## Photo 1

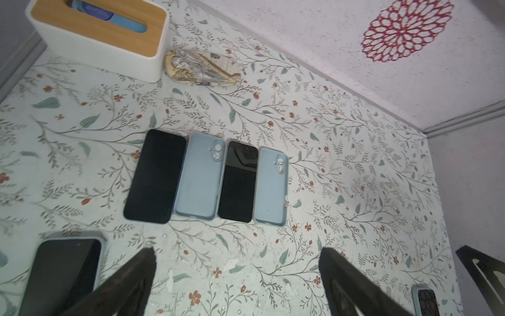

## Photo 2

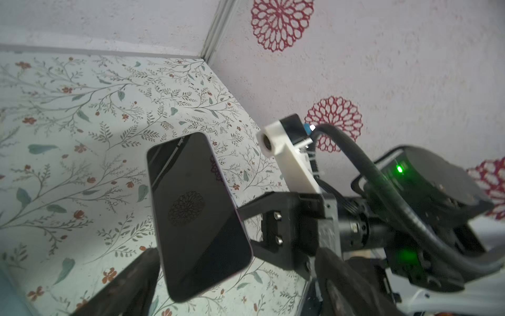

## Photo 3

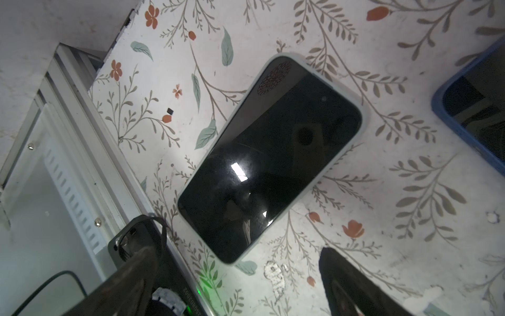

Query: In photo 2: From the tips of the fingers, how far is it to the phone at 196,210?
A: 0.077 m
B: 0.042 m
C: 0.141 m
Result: A
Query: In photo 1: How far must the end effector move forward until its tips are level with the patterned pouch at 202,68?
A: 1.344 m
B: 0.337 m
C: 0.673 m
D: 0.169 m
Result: B
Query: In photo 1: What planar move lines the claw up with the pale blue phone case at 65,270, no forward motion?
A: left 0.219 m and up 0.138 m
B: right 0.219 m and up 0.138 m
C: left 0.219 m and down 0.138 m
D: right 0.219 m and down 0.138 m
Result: C
